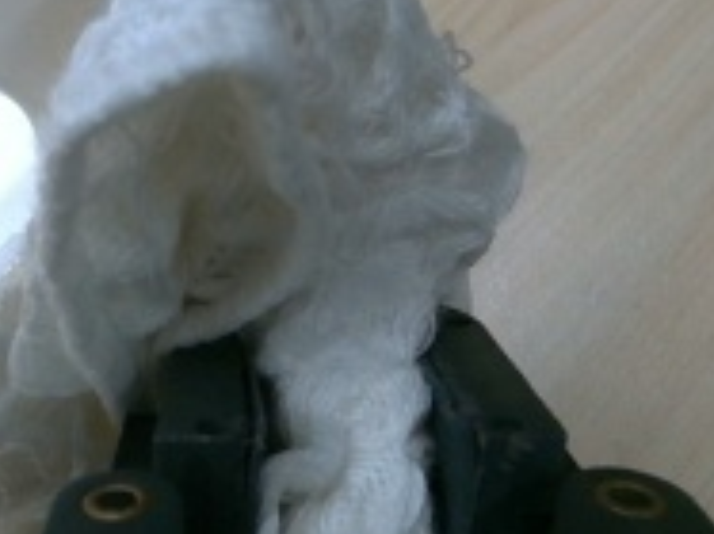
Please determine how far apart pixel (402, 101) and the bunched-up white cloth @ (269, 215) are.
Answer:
Roughly 1.8 cm.
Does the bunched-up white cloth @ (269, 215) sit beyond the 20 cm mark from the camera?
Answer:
No.
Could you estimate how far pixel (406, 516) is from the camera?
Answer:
Roughly 7.8 cm.
